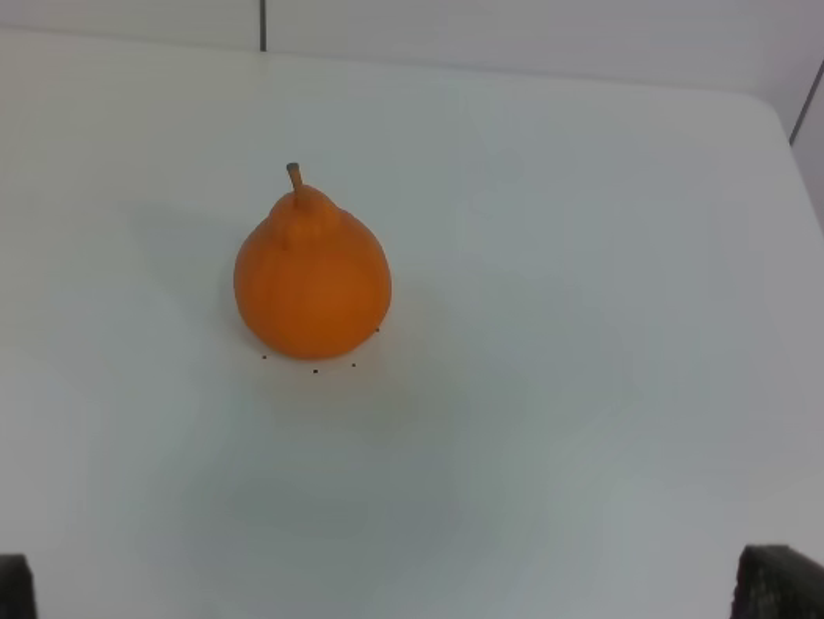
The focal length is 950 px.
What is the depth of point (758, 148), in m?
0.589
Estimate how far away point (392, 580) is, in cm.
37.2
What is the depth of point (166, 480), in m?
0.403
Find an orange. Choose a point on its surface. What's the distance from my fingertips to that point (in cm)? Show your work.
Where the fingertips would meet: pixel (370, 615), depth: about 12.0 cm
Orange: pixel (310, 281), depth: about 42.0 cm
Ahead = object depth - fingertip depth = 42.0 - 12.0 = 30.0 cm
Right of the fingertips: about -2.0 cm
Down from the fingertips: about -7.2 cm
Distance = sqrt(ahead^2 + right^2 + down^2) = sqrt(30.0^2 + (-2.0)^2 + (-7.2)^2) = 30.9 cm
